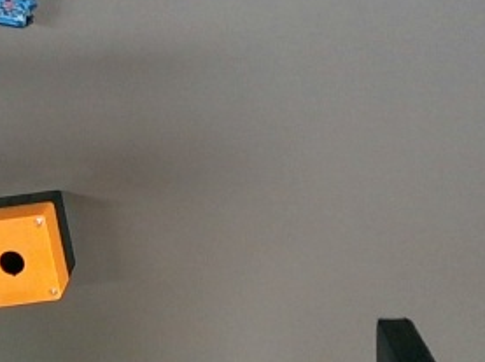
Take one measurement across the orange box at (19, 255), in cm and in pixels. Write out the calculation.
Actual size: about 9.6 cm
Edges: (9, 196), (27, 303)
Size in pixels = sqrt((27 - 9)^2 + (303 - 196)^2) = 109 px
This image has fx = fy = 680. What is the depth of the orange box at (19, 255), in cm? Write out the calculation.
Distance = focal length * actual size / size in pixels = 680 * 9.6 / 109 = 59.9 cm
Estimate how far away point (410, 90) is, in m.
0.606
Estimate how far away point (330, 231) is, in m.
0.633
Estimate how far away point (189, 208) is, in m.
0.628
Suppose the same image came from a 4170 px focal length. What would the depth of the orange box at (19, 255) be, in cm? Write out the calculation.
Distance = focal length * actual size / size in pixels = 4170 * 9.6 / 109 = 367.3 cm
